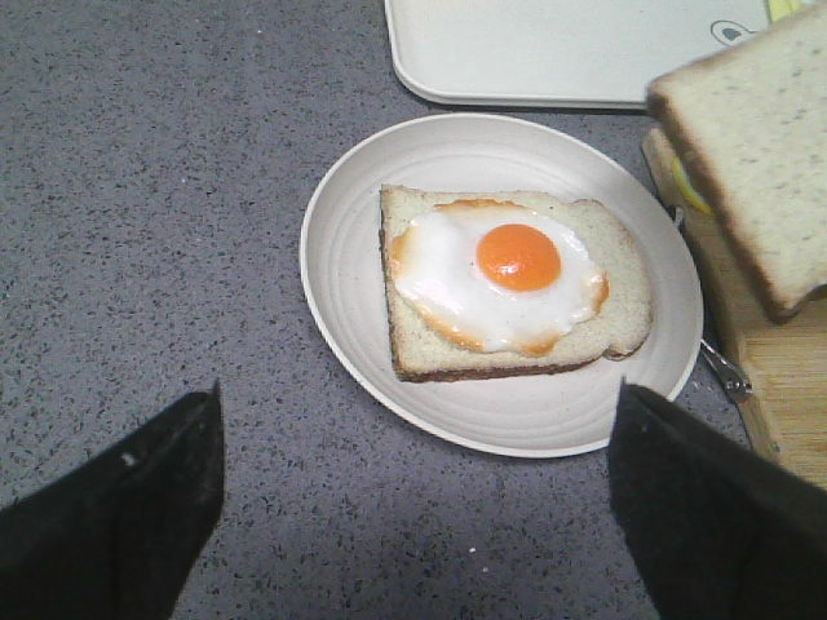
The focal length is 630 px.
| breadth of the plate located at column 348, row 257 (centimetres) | 20 |
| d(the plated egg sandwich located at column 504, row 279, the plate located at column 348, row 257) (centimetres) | 8 |
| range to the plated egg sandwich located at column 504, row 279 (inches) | 12 |
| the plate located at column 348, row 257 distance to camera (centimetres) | 32 |
